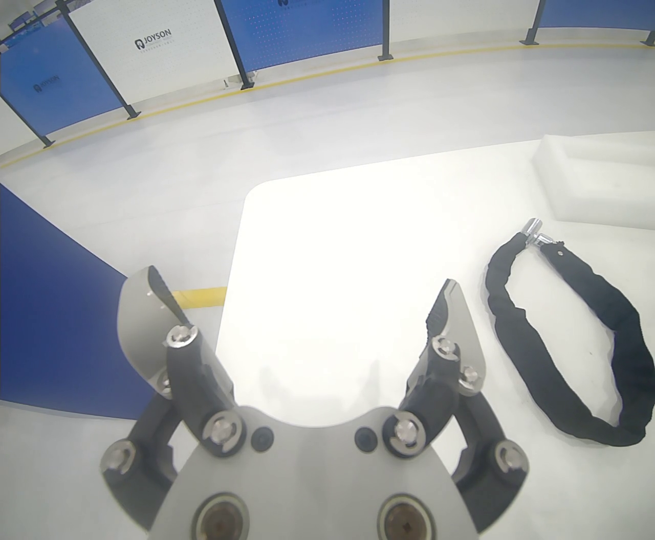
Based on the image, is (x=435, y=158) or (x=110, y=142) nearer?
(x=435, y=158)

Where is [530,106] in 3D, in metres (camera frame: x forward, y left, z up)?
(1.682, -1.585, 1.230)

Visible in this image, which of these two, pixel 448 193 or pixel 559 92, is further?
pixel 559 92

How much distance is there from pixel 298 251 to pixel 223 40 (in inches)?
124.76

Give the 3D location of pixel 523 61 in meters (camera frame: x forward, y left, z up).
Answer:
(2.113, -1.983, 2.021)

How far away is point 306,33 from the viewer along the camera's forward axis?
7.747 feet

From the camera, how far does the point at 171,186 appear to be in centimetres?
182.2

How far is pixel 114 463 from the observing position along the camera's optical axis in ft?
0.208

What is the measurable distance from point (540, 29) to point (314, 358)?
408.2 cm

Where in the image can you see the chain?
(564,353)

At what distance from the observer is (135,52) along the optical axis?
7.748 ft

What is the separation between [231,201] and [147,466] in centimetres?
169.7

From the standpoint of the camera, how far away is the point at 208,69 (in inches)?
101.37

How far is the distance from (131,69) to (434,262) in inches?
150.45

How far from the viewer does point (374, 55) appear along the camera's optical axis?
2.566 meters

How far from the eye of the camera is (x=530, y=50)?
7.354 feet

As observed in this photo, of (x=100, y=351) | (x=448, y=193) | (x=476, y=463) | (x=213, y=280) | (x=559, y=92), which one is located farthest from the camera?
(x=559, y=92)

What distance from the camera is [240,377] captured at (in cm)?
30.3
